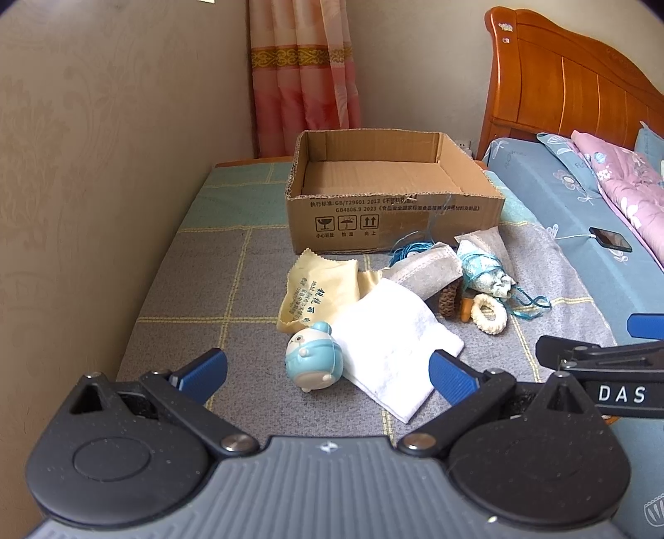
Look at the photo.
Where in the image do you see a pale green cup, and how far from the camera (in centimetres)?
Can't see any pale green cup
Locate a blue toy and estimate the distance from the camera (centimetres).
column 313, row 357, 21.9cm
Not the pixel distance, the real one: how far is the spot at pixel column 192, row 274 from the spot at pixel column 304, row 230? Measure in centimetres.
Around 14.4cm
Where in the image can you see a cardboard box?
column 394, row 216
